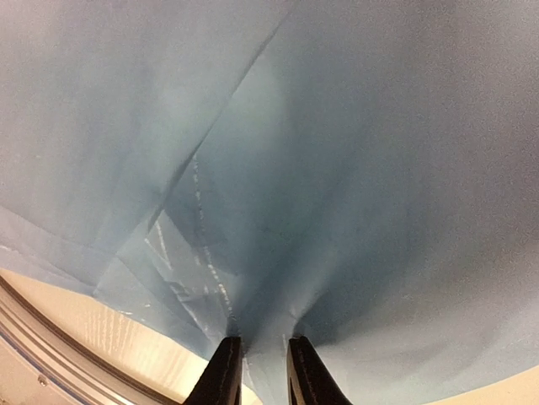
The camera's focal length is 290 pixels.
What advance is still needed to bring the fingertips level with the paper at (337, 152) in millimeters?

20 millimeters

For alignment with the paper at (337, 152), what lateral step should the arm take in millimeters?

20 millimeters right

